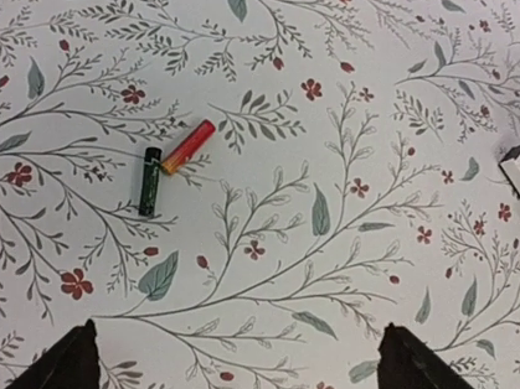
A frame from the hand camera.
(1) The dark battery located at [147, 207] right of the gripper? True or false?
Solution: false
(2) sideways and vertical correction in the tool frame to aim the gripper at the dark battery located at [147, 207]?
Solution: left: 55 millimeters; down: 55 millimeters
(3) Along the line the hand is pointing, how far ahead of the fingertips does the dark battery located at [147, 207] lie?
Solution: 139 millimeters
